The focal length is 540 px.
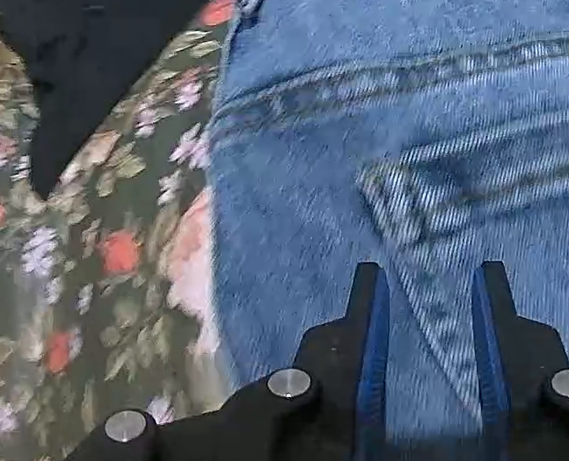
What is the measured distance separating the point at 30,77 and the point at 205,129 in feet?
0.67

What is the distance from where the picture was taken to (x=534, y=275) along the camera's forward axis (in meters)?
0.12

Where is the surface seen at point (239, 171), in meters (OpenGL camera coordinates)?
(-0.011, 0.014, -0.134)

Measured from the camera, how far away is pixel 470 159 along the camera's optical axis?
12.2 centimetres

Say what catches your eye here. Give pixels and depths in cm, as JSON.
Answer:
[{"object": "floral bed", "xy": [15, 284], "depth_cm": 24.6}]

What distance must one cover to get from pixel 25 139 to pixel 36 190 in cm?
6.3

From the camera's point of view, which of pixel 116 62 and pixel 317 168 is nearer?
pixel 317 168

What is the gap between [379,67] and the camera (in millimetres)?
132

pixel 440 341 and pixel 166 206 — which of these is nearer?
pixel 440 341

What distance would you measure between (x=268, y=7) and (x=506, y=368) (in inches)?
4.60

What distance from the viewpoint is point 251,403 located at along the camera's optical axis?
0.08 m

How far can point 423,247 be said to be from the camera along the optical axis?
0.393 feet

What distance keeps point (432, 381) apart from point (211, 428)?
51 mm

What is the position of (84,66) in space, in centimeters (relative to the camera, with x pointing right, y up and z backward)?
(-12.6, 9.3, -30.4)

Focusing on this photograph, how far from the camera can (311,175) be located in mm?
129

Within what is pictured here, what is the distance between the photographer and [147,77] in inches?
9.91

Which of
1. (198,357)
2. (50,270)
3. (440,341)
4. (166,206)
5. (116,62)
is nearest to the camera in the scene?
(440,341)

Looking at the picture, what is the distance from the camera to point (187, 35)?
248 millimetres
